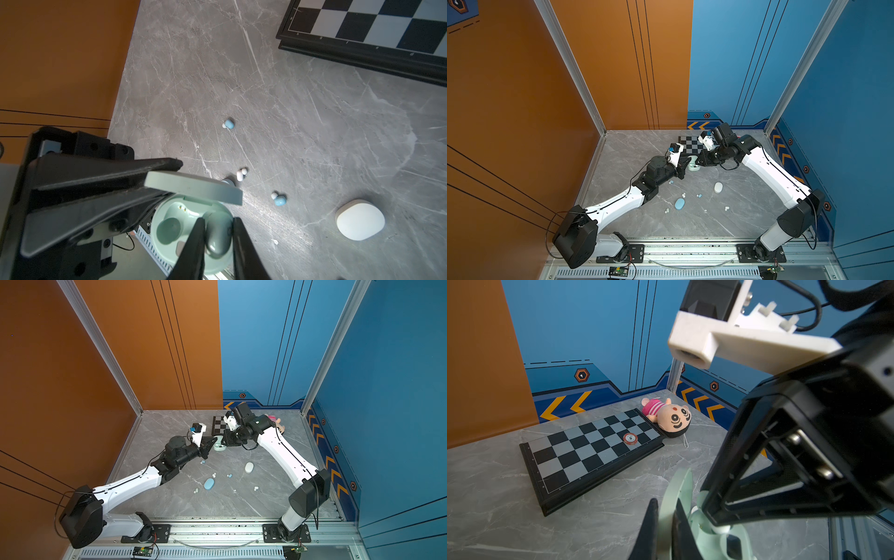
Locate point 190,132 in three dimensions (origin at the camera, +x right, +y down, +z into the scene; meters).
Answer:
(-0.072, -0.006, 0.408)

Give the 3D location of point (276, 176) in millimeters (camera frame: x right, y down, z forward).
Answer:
(113, 75, 306)

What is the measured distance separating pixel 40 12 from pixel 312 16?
0.641 m

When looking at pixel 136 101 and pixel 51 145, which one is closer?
pixel 51 145

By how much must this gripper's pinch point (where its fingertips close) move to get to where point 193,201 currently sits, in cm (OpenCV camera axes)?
(-1.6, -0.8, 1.4)

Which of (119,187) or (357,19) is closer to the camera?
(119,187)

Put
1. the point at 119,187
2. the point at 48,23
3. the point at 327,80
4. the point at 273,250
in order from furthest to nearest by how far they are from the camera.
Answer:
1. the point at 48,23
2. the point at 273,250
3. the point at 327,80
4. the point at 119,187

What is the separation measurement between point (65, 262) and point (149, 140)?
40.8cm

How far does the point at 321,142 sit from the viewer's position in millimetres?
271

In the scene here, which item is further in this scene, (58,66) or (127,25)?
(127,25)

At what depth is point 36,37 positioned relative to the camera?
414 millimetres

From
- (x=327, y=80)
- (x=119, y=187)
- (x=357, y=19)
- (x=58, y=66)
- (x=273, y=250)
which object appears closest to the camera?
(x=119, y=187)

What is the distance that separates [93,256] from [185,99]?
1.144 ft

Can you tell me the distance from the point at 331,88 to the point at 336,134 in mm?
74

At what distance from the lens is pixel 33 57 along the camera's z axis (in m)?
0.422

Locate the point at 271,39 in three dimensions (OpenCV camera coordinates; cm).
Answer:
(10.7, -18.0, 31.6)

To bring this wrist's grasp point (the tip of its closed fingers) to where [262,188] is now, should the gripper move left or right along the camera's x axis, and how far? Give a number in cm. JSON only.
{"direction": "right", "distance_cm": 9.1}

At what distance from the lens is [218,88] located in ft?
1.219

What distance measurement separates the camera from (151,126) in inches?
18.90

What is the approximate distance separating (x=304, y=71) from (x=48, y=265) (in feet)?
1.205

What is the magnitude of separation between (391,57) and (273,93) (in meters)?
0.161

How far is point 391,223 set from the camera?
0.230 meters

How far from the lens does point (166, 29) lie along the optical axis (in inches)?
18.04

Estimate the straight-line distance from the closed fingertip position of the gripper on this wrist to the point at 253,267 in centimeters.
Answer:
3.8

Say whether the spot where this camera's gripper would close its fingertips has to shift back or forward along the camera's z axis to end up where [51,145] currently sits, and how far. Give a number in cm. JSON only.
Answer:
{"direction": "forward", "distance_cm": 2.0}

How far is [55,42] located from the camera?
1.456 feet

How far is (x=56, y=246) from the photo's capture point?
89 millimetres
